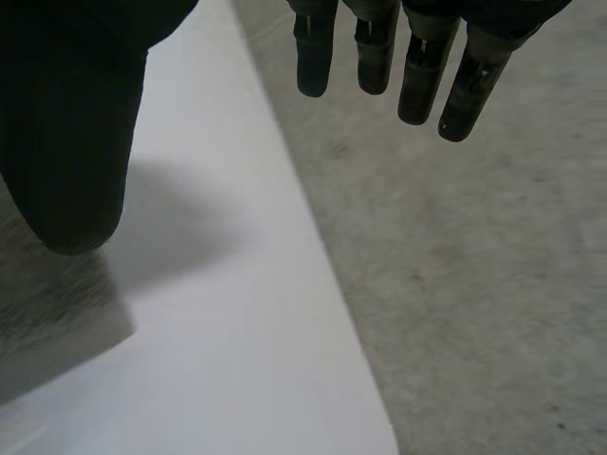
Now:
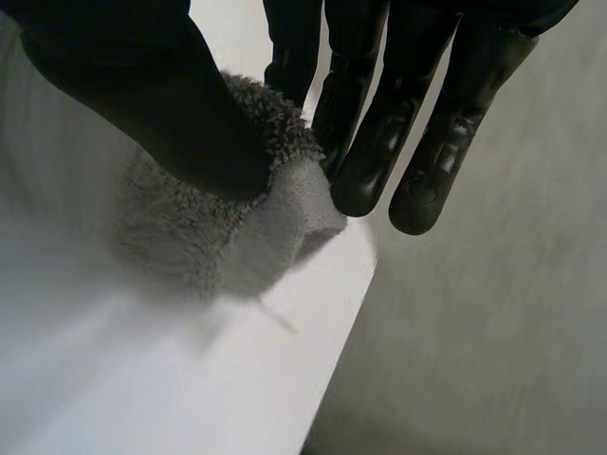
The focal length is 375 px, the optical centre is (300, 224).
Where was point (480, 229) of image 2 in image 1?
[525, 441]
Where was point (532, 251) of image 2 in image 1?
out of view
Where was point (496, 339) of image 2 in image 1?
out of view
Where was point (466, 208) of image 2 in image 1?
[505, 412]
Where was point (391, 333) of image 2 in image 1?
out of view
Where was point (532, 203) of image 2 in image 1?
[590, 417]
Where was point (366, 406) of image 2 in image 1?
out of view
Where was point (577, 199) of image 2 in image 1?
out of view
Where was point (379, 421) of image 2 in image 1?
out of view
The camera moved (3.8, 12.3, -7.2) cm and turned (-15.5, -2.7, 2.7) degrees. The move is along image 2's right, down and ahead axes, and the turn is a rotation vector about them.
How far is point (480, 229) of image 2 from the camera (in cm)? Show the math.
In image 1: (525, 441)
Lens distortion: small
Corrected for the turn = (525, 441) rotated by (15.5, 2.7, -2.7) degrees = (531, 316)
Shift in y = 316 − 229 = 87 px
Pixels from centre = 316 − 224 = 92 px
Depth = (focal length × move down − pixels from centre × move ahead) ÷ shift = (375 × 12.3 − 92 × (-7.2)) ÷ 87 = (4612.5 − (-662.4)) ÷ 87 = 5274.9 ÷ 87 = 60.6 cm
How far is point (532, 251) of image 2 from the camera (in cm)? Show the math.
In image 1: out of view, so can't triangulate
Depth by eye ≈ 57.3 cm
